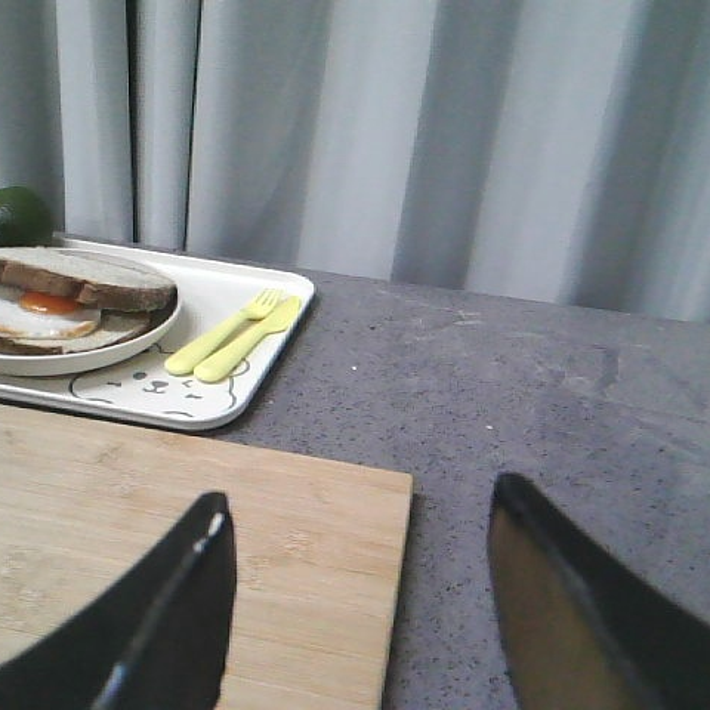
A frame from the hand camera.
Question: If you stood in front of the camera facing into its lens, which hand would be on the side of the cutting board at <27, 509>: right or left?
Answer: right

Question: If the image is split into two equal columns numbered 0 and 1 from the right, which holds the cutting board at <27, 509>, column 0 or column 1?
Answer: column 1

Question: Which way should the tray at <132, 391> slide to reach the nearer side edge of the photo, right or left?
Answer: left

